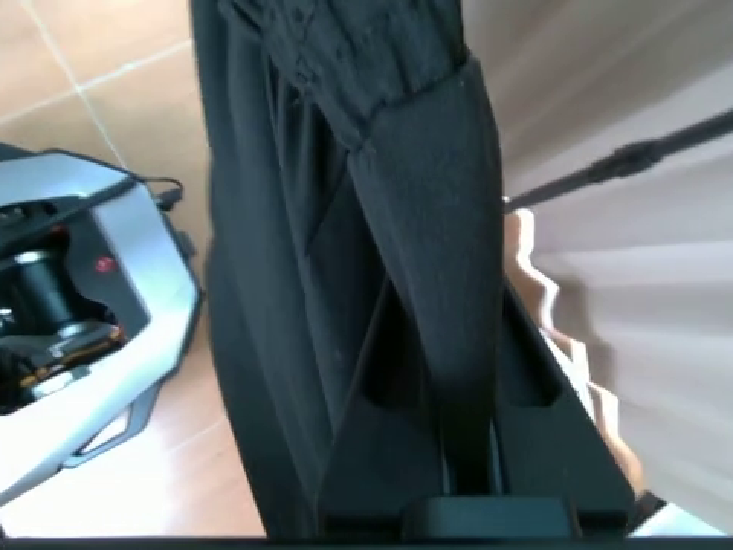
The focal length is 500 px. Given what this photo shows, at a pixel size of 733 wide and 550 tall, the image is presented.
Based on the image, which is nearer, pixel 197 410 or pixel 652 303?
pixel 652 303

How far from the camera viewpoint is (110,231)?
906mm

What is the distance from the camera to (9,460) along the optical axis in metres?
0.847

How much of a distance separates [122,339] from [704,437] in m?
1.183

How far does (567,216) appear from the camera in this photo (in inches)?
42.28

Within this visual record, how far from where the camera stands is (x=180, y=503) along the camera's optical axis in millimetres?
1133

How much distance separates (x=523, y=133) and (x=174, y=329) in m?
0.834

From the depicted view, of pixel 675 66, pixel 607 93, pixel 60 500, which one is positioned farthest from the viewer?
pixel 60 500

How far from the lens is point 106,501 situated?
1.087 m

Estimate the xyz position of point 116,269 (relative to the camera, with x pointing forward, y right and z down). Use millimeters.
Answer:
(906, -439, -9)

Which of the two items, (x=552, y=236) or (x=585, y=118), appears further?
(x=552, y=236)

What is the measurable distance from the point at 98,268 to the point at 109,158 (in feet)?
1.190

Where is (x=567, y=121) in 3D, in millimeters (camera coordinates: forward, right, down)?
(930, 393, -300)

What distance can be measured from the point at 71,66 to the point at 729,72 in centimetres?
125.4

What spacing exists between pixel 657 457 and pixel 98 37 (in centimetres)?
168.4

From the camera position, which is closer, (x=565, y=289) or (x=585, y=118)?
(x=585, y=118)

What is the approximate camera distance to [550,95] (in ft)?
3.107

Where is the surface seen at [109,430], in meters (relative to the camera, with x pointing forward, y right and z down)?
(0.896, -0.449, 0.273)

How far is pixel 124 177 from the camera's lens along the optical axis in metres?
0.905

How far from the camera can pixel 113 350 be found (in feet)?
3.098

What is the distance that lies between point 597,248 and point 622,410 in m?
0.514

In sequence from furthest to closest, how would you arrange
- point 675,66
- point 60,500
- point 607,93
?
1. point 60,500
2. point 607,93
3. point 675,66

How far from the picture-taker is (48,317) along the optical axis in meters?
0.904
